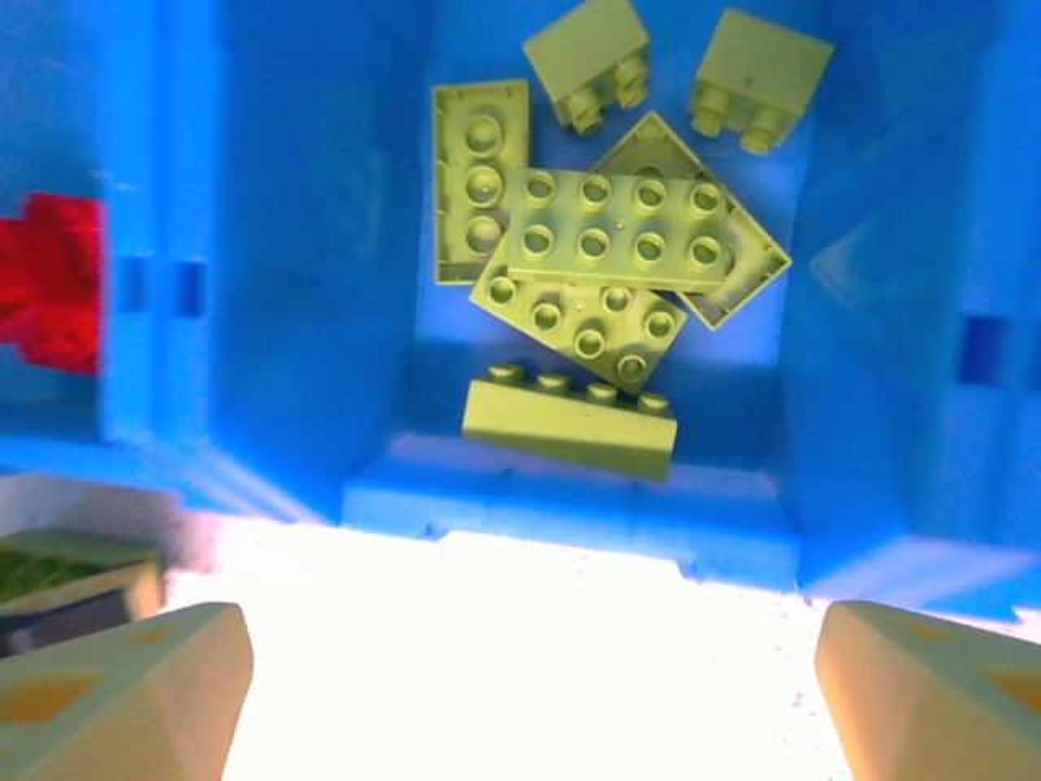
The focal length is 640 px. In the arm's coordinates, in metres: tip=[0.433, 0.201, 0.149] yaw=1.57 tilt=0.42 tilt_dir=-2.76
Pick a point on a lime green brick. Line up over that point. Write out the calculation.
Lime green brick: at (591, 430)
Where the gripper would land: (581, 501)
Gap right in the image ≈ 0.002 m
Gap up in the image ≈ 0.018 m
Image right, in the arm's axes = (cos(yaw), sin(yaw)) = (cos(1.57), sin(1.57)) = (0.001, 1.000)
Image up, in the arm's axes = (-sin(yaw), cos(yaw)) = (-1.000, 0.001)
Move = gap right × image right + gap up × image up = 0.002 × (0.001, 1.000) + 0.018 × (-1.000, 0.001) = (-0.018, 0.002) m
New position = tip + move = (0.433, 0.201) + (-0.018, 0.002) = (0.415, 0.203) m
Distance to move = √((-0.018)² + 0.002²) = 0.018 m
Lined up already (within 0.02 m)? 0.018 < 0.02, so yes
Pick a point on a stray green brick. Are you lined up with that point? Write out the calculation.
Stray green brick: at (615, 332)
Where the gripper would land: (581, 501)
Gap right in the image ≈ 0.009 m
Gap up in the image ≈ 0.047 m
Image right, in the arm's axes = (cos(yaw), sin(yaw)) = (cos(1.57), sin(1.57)) = (0.001, 1.000)
Image up, in the arm's axes = (-sin(yaw), cos(yaw)) = (-1.000, 0.001)
Move = gap right × image right + gap up × image up = 0.009 × (0.001, 1.000) + 0.047 × (-1.000, 0.001) = (-0.047, 0.009) m
New position = tip + move = (0.433, 0.201) + (-0.047, 0.009) = (0.386, 0.210) m
Distance to move = √((-0.047)² + 0.009²) = 0.048 m
Lined up (within 0.02 m)? 0.048 ≥ 0.02, so no
